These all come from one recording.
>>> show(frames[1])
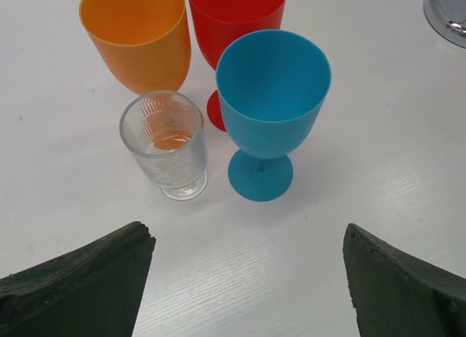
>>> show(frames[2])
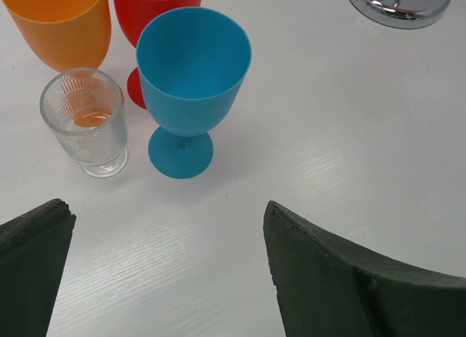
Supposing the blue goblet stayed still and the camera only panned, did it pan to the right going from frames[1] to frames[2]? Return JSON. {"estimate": "yes"}
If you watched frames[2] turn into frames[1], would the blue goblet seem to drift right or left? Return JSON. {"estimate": "right"}
